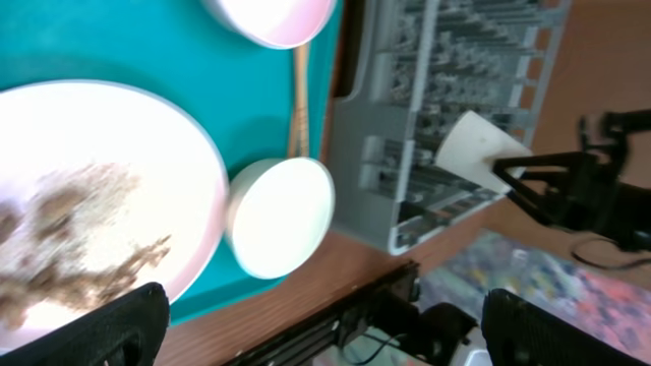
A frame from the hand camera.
| gripper tip distance to the teal tray at x=153, y=45 | 22.4 cm. |
